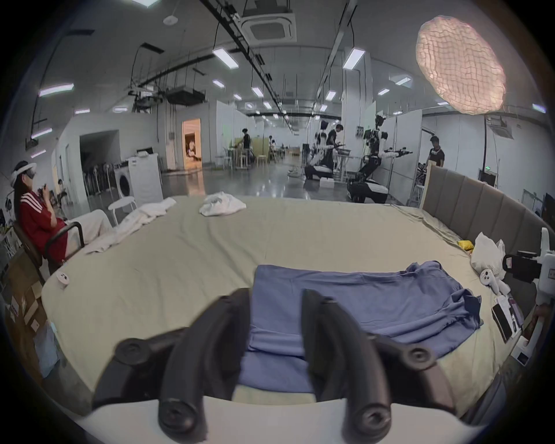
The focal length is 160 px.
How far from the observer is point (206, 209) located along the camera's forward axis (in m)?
0.774

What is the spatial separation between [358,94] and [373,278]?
652.7 cm

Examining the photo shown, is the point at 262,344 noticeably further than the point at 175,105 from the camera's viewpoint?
No

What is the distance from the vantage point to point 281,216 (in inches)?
29.74

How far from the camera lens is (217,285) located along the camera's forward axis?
365 millimetres

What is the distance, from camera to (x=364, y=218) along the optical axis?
76.1 centimetres

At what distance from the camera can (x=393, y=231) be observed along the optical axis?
2.098ft

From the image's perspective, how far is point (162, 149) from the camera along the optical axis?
212.18 inches

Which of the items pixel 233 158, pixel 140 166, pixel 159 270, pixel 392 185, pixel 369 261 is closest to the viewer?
pixel 159 270

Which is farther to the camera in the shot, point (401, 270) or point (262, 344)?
point (401, 270)

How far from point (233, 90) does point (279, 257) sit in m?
7.783

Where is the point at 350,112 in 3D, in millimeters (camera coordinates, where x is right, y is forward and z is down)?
(2524, 4526, -3857)

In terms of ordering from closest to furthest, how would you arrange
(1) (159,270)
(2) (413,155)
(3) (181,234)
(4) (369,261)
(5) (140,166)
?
(1) (159,270), (4) (369,261), (3) (181,234), (5) (140,166), (2) (413,155)

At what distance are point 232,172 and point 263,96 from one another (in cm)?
390.9

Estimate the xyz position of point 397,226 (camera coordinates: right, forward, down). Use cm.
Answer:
(59.7, 68.3, 2.0)

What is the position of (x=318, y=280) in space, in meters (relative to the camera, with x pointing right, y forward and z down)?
(0.103, 0.395, 0.148)

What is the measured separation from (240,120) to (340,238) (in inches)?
280.94

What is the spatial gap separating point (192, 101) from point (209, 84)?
995 millimetres

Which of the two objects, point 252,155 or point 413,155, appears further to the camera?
point 252,155

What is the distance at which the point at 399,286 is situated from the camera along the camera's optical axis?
0.353 meters

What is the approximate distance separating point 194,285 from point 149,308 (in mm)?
134

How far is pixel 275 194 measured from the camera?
295.1 cm

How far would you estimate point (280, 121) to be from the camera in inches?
234.90
